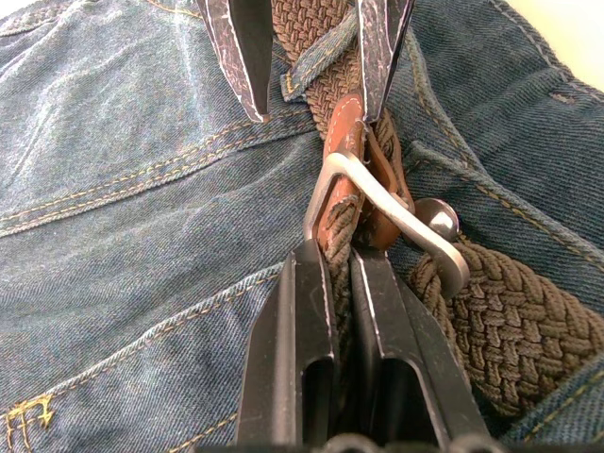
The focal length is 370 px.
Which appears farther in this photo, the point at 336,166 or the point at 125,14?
the point at 125,14

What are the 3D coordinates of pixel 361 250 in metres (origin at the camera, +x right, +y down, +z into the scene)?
(0.013, 0.005, 0.080)

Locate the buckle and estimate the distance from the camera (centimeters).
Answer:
(377, 203), 7.7 centimeters

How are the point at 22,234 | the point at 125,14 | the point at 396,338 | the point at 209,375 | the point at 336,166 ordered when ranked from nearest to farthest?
the point at 396,338 < the point at 336,166 < the point at 209,375 < the point at 22,234 < the point at 125,14

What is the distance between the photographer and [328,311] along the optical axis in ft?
0.212

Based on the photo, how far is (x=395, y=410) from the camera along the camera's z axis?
0.061 meters

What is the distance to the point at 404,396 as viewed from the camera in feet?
0.195

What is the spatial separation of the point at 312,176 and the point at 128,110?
3.88 inches

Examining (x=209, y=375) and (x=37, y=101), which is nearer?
(x=209, y=375)

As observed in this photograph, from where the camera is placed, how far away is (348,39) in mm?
109

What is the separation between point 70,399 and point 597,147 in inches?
6.71

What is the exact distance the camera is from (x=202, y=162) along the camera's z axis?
0.143 m

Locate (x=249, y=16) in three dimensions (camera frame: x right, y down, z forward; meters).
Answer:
(-0.013, -0.052, 0.093)

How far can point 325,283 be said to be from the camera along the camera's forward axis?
0.070 meters

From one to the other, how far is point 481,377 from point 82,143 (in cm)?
17.6

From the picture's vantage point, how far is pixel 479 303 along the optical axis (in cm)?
8.3

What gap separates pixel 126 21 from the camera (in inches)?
7.56

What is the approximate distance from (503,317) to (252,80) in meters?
0.080
